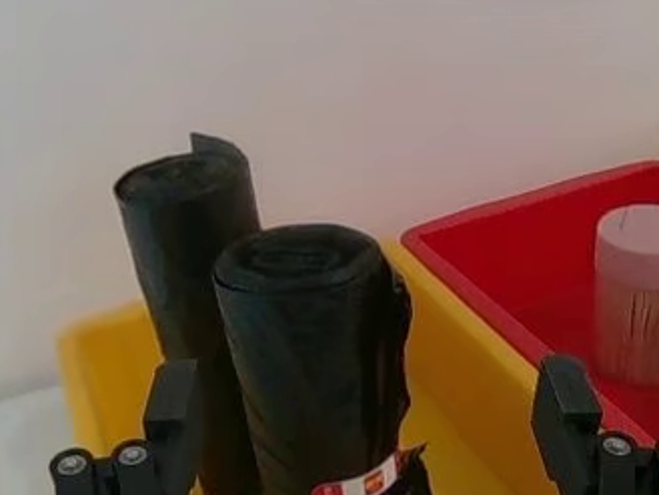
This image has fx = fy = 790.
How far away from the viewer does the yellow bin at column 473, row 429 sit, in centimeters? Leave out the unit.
36.9
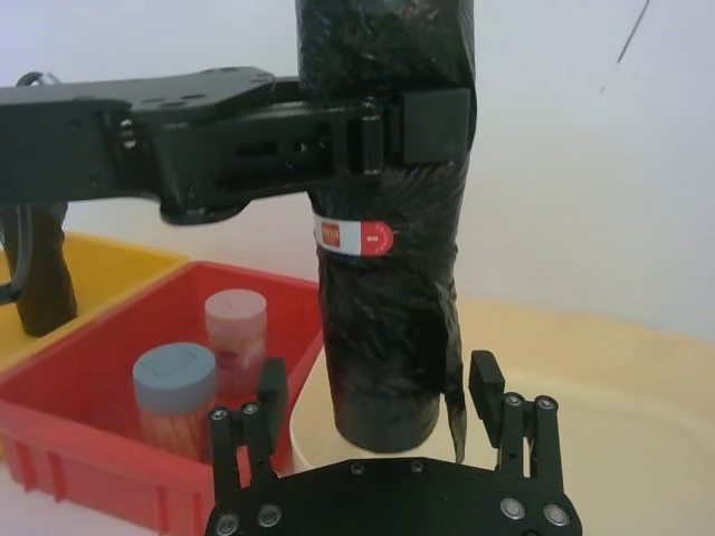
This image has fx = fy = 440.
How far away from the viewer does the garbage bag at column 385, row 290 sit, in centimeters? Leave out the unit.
12.9
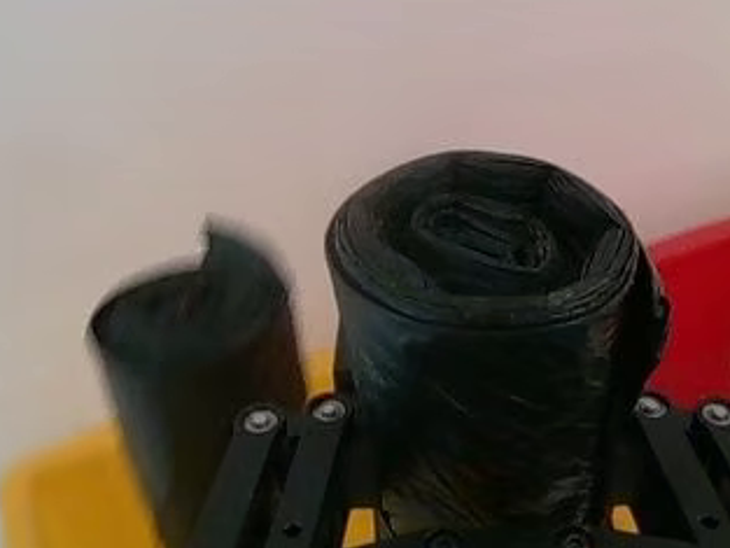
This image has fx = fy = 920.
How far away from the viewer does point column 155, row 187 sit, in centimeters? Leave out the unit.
41.0
